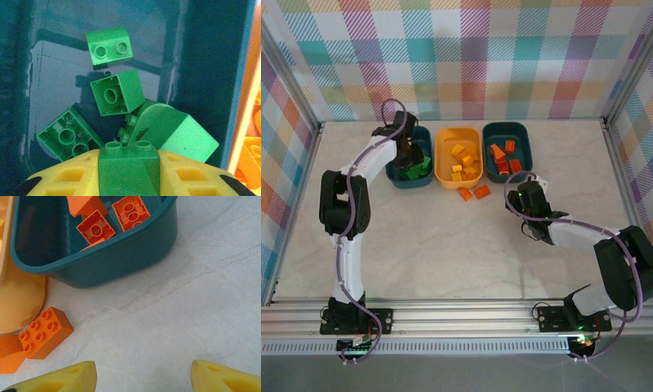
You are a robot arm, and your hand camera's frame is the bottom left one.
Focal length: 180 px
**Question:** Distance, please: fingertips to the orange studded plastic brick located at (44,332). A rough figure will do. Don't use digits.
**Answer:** Thirteen centimetres

